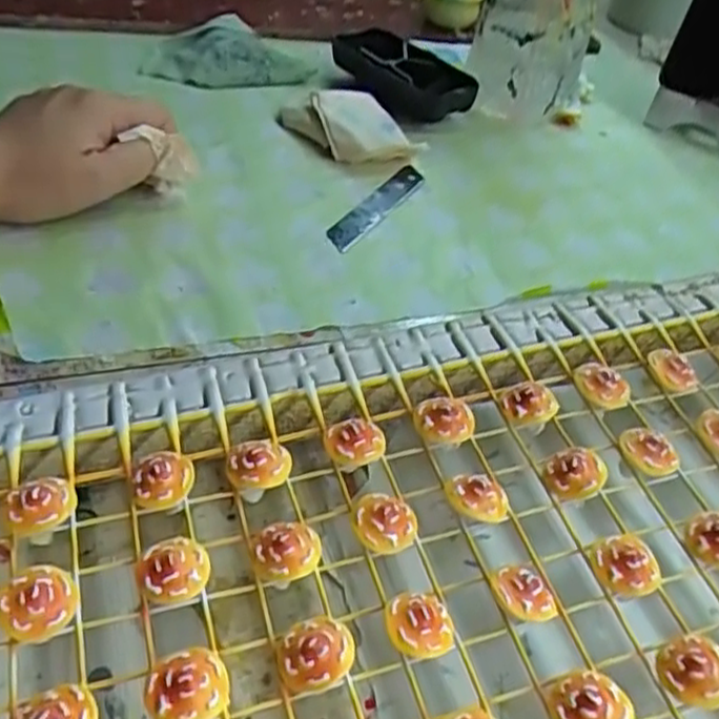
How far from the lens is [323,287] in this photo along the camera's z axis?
0.372m

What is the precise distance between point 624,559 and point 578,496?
0.026 meters

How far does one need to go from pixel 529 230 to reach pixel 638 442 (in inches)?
8.12

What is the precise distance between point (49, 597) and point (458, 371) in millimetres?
158

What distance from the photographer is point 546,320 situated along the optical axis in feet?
0.987

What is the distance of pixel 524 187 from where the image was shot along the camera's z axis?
46.7cm

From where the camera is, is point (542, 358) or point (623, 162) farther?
point (623, 162)

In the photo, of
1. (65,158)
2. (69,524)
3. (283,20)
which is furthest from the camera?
(283,20)

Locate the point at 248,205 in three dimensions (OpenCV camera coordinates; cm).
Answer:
(-5.9, -8.2, 40.7)

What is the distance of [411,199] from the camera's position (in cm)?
44.2

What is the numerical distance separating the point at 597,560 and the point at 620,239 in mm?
265

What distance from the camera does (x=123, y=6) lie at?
58.0 centimetres

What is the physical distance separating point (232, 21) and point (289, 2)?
0.100 metres

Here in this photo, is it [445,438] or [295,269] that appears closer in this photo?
[445,438]

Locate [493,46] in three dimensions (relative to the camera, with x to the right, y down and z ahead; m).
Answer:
(0.089, -0.208, 0.509)

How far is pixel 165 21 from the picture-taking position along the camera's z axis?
561 mm

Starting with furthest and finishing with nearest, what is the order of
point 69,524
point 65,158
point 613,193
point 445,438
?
point 613,193 → point 65,158 → point 445,438 → point 69,524

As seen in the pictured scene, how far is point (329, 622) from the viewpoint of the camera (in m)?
0.201

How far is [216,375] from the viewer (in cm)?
26.7

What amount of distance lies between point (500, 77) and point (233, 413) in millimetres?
358

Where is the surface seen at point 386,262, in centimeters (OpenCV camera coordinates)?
(1.3, -4.9, 38.5)

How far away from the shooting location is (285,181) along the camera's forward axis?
437 mm

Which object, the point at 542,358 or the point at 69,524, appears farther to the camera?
the point at 542,358
